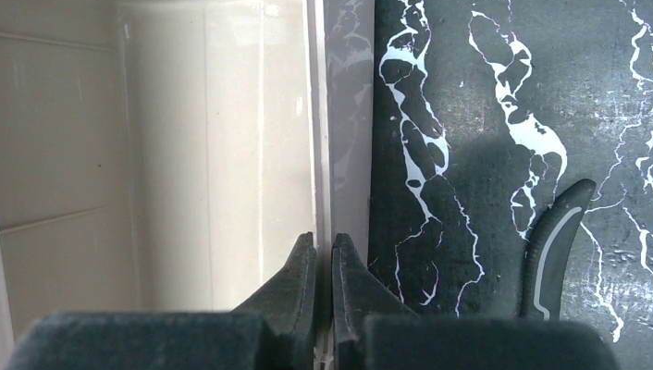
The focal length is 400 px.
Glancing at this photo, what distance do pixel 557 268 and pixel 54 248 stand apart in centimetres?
26.3

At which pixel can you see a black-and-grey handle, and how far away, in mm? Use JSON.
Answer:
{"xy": [553, 251], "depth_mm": 188}

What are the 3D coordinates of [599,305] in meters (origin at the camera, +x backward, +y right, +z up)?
(-0.193, 0.135, -0.059)

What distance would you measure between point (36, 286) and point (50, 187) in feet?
0.174

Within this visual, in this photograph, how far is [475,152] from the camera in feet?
0.673

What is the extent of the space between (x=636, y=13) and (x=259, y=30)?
7.48 inches

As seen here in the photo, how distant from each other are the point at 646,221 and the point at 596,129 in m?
0.048

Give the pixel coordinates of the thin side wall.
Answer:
[345,103]

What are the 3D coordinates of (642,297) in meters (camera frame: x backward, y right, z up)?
(-0.185, 0.149, -0.053)

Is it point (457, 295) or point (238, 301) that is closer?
point (457, 295)

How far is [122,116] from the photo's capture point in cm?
26.0

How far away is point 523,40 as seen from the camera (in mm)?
188

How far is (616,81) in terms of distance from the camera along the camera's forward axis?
176 mm

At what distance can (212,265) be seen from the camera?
282 millimetres

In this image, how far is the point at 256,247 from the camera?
269 millimetres

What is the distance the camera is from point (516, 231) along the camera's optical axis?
0.203m

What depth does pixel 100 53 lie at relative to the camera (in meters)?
0.244

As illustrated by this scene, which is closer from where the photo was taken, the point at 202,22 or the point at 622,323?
the point at 622,323

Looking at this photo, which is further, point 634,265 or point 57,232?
point 57,232
